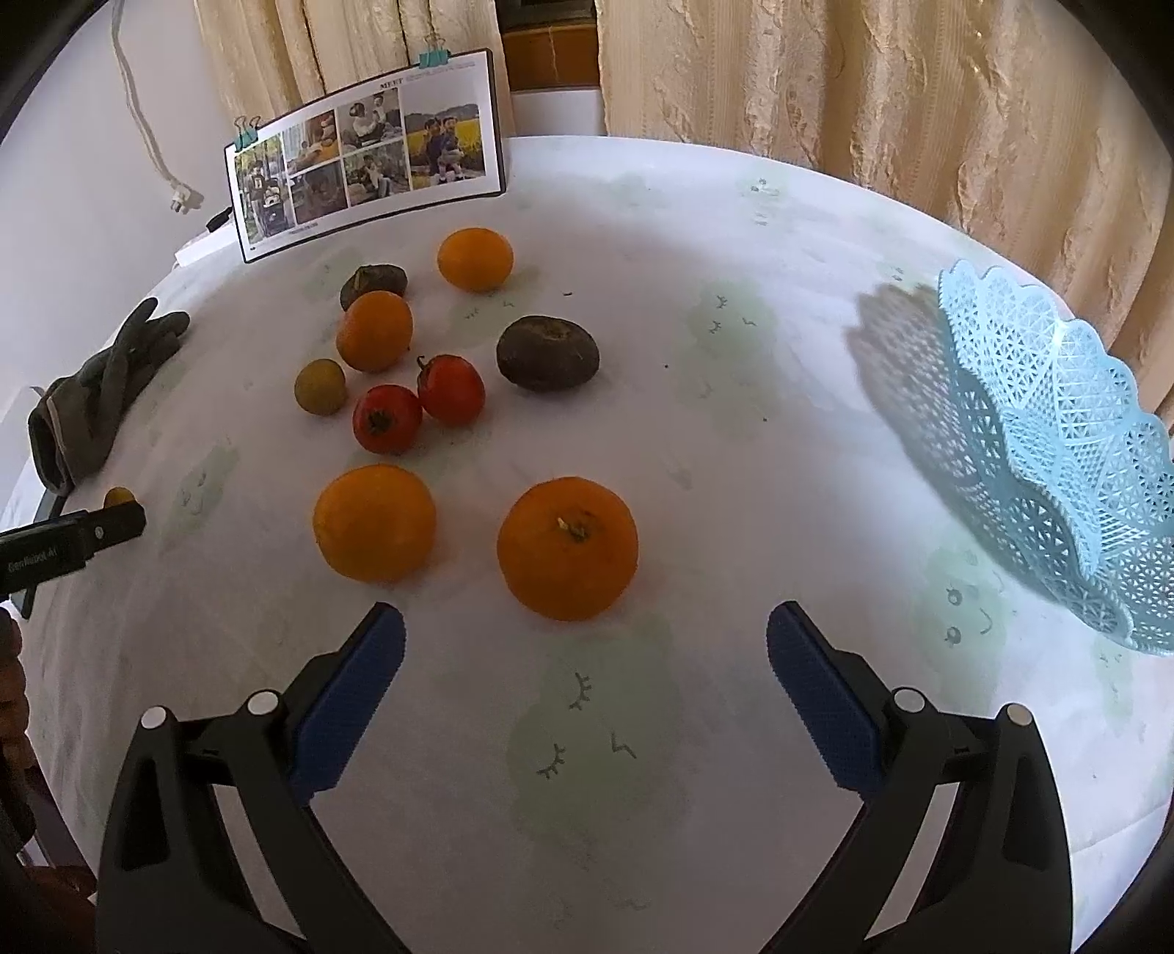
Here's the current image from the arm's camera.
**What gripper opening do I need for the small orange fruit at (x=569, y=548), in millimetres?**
36

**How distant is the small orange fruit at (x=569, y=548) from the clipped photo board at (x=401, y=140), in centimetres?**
38.7

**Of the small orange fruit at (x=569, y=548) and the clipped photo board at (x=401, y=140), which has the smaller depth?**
small orange fruit

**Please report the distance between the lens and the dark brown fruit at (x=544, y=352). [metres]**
0.166

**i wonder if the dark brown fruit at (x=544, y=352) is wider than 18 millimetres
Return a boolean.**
true

